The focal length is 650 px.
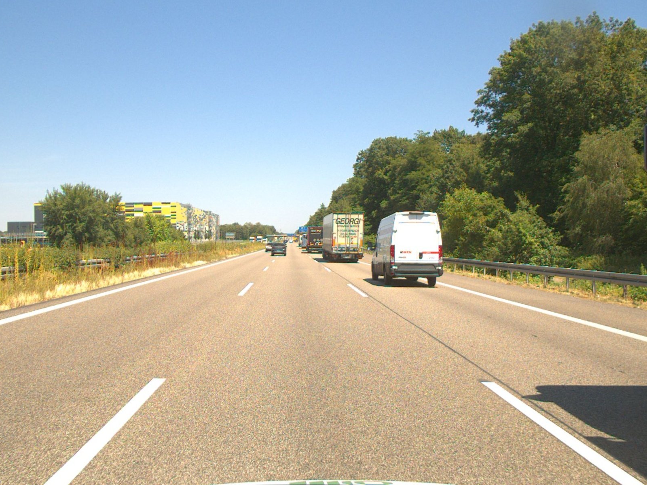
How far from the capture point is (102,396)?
21.6 ft

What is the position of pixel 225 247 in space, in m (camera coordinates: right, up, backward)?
(-11.10, -0.58, -73.33)

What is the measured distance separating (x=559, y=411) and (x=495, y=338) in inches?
190

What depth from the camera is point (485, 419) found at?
5.93m

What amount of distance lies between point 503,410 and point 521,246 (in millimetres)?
30153

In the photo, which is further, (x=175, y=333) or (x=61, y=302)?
(x=61, y=302)

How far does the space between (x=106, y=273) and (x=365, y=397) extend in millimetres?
22365

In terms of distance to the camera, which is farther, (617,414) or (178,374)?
(178,374)

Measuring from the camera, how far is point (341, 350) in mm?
9809

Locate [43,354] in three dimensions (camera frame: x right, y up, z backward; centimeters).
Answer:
(-391, -149, -902)

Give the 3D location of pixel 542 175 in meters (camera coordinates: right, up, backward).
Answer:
(26.53, 7.75, -79.99)

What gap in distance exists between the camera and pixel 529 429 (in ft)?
18.8

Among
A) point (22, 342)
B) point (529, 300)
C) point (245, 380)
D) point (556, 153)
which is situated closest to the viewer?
point (245, 380)

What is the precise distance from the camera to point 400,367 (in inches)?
328

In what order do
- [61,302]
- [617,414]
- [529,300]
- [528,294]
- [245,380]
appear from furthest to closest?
[528,294] → [529,300] → [61,302] → [245,380] → [617,414]

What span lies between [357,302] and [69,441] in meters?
12.8

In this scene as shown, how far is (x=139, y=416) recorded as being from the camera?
5907mm

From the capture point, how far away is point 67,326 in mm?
12041

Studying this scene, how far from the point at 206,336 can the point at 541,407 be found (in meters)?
6.15

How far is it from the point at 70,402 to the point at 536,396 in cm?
473

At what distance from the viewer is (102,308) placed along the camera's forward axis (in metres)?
15.2

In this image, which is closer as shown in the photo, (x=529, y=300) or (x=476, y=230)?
(x=529, y=300)

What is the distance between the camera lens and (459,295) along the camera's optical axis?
66.2 feet
